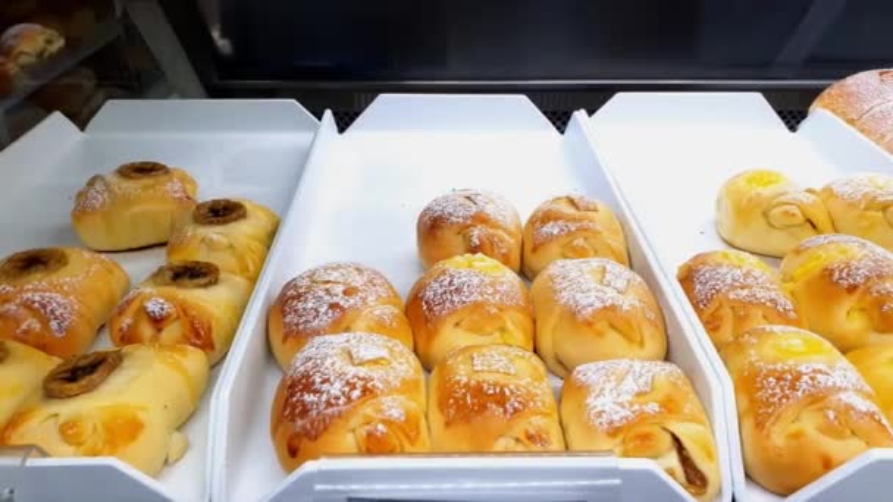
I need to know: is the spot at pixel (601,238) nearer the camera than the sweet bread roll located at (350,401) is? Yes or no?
No
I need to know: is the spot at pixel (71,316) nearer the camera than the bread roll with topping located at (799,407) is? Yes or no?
No
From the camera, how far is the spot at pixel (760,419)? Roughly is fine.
About 64 cm
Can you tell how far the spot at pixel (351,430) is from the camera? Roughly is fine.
About 63 cm
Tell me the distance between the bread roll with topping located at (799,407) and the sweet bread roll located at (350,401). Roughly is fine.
About 26 cm
